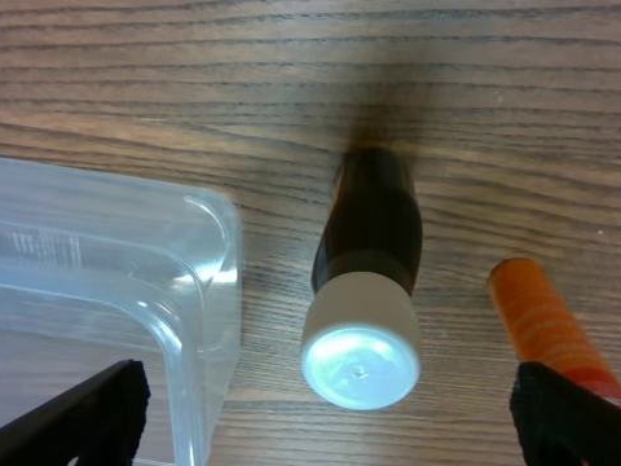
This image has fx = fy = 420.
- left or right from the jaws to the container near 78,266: left
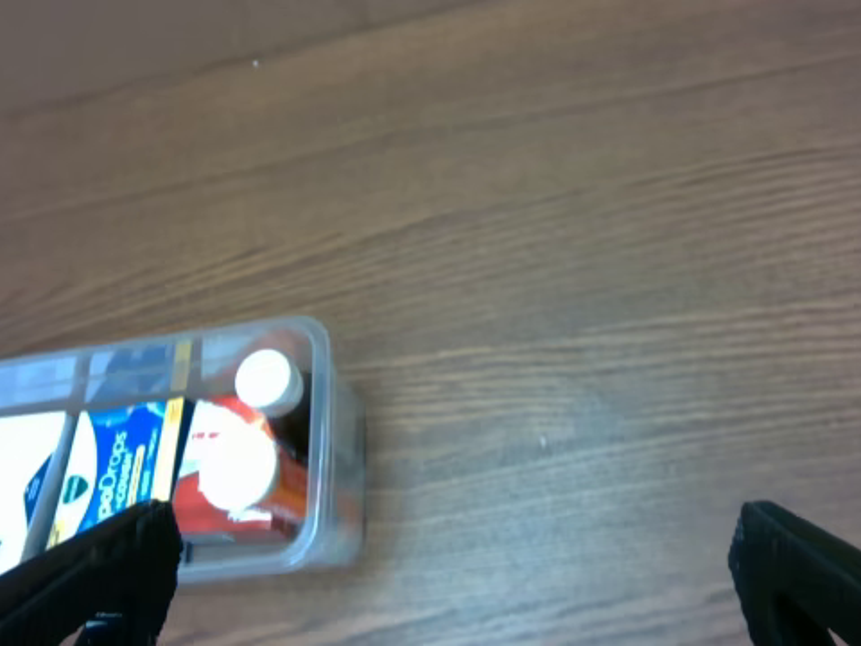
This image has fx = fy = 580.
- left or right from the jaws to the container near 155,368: left
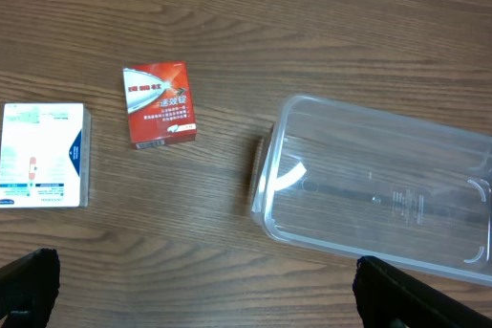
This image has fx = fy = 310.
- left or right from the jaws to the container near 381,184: right
